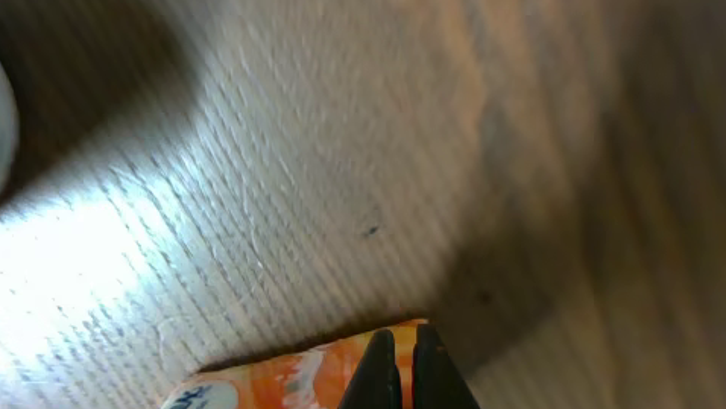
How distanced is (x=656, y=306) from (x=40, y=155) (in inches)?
7.05

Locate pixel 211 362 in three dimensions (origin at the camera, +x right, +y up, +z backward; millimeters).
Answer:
(-43, -45, -145)

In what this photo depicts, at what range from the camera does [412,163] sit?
0.135 metres

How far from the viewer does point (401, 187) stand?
136 millimetres

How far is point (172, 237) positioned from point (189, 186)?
0.050 ft

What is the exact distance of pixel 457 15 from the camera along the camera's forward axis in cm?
12.8

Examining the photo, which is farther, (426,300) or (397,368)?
(426,300)

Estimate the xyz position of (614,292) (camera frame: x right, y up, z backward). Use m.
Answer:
(0.075, -0.026, -0.143)

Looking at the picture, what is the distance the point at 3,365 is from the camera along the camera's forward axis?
14.4 centimetres

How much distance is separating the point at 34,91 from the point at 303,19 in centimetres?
7.1

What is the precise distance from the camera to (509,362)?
5.78 inches

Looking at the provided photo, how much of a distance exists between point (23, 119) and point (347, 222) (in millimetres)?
88

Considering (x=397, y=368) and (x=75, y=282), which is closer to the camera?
(x=397, y=368)

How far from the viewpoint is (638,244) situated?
0.140 metres

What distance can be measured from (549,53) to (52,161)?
0.135 meters

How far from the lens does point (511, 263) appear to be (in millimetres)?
141

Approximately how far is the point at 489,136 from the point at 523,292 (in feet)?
0.154

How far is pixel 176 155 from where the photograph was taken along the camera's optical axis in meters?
0.134

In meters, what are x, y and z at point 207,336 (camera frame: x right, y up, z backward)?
(-0.044, -0.037, -0.143)

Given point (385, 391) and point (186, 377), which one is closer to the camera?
point (385, 391)

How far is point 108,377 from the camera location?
0.145 meters
